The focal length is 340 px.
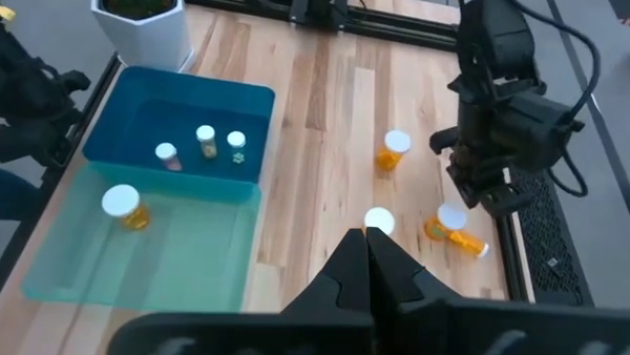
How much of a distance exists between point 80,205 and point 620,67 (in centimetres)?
344.6

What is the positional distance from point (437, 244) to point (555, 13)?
10.581 feet

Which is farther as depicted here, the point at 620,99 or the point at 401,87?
the point at 620,99

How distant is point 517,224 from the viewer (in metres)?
0.59

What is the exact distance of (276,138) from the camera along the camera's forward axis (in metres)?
0.63

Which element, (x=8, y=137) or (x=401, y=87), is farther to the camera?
(x=401, y=87)

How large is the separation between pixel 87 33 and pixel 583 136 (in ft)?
9.97

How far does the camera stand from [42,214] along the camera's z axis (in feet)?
1.66

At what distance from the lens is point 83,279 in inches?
18.45

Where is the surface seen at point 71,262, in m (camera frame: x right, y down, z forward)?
(-0.340, 0.118, 0.478)

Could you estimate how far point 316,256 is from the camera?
1.730 ft

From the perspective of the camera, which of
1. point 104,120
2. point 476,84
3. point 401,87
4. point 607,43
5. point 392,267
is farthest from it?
point 607,43

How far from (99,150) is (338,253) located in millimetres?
557

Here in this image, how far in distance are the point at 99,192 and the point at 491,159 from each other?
581 millimetres

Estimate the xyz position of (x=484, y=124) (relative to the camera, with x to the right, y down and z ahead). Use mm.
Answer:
(216, -67, 429)

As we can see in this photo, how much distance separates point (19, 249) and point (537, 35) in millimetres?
3240

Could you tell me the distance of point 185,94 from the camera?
2.028 feet

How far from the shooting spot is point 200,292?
48.1cm

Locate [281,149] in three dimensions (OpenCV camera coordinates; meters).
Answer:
(-0.059, -0.050, 0.620)

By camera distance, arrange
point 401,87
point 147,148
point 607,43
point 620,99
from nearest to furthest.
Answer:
point 147,148 → point 401,87 → point 620,99 → point 607,43

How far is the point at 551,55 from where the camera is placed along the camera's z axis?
8.180 ft

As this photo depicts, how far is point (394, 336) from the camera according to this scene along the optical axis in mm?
66

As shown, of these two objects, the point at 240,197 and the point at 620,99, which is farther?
the point at 620,99
